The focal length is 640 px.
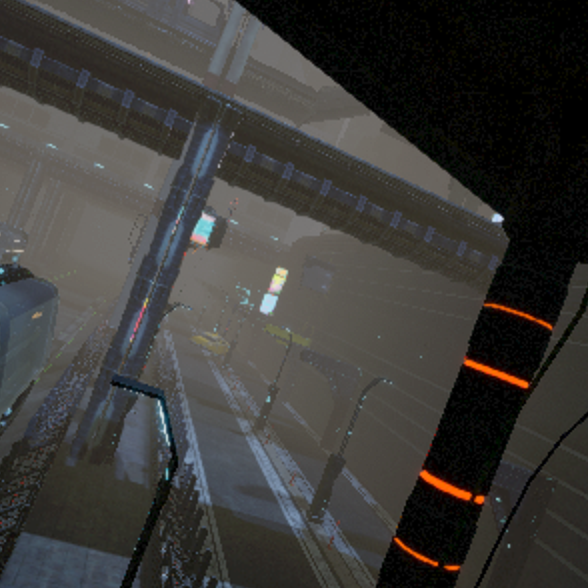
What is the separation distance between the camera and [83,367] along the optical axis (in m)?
31.6

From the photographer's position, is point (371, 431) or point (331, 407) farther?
point (331, 407)

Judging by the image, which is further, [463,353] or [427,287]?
[427,287]

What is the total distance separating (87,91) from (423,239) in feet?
38.3

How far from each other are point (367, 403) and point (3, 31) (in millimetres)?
23270

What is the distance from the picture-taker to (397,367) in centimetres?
3193

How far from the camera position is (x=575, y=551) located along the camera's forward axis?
16.8 meters

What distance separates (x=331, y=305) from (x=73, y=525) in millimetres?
32731

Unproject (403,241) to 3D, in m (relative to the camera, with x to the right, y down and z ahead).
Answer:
(3.86, -1.82, 22.19)

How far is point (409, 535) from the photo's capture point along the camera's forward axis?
2345 millimetres

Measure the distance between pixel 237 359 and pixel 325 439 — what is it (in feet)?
89.9

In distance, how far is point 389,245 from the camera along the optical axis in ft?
74.2

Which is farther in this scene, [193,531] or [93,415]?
[93,415]

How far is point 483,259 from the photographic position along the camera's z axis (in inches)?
890

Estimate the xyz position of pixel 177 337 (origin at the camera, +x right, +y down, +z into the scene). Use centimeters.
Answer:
(-1097, 417, 6156)

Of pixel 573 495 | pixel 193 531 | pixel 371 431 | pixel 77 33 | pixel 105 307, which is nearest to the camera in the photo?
pixel 193 531

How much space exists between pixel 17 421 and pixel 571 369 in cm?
1989

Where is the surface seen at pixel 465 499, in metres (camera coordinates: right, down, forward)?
(0.63, 0.75, 2.30)

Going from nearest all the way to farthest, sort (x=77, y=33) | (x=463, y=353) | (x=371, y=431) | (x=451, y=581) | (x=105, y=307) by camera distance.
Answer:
1. (x=451, y=581)
2. (x=77, y=33)
3. (x=463, y=353)
4. (x=371, y=431)
5. (x=105, y=307)

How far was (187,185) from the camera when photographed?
20.2 meters

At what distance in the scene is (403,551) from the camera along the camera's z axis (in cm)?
234

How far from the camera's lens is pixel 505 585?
18389 millimetres

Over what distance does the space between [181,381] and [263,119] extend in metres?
23.0
